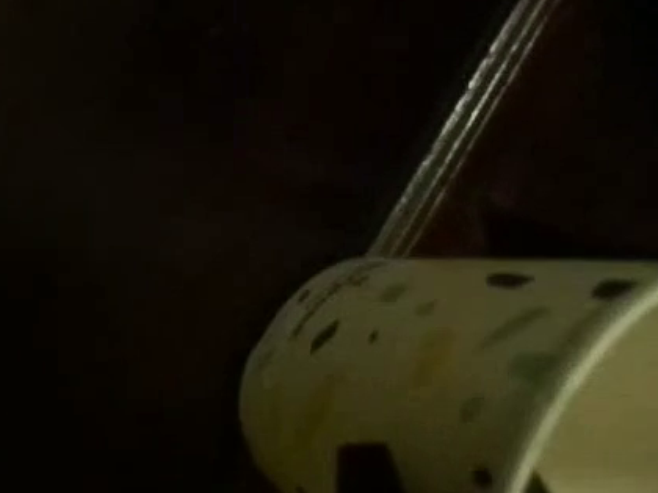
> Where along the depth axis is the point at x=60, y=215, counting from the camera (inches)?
8.3 inches.
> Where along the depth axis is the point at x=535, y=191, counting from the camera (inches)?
10.9 inches.
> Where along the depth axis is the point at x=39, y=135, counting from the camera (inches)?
8.1 inches.
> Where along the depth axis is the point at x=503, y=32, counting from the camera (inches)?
10.4 inches.
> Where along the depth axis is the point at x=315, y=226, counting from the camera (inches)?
9.7 inches.
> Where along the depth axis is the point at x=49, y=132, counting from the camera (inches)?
8.2 inches.
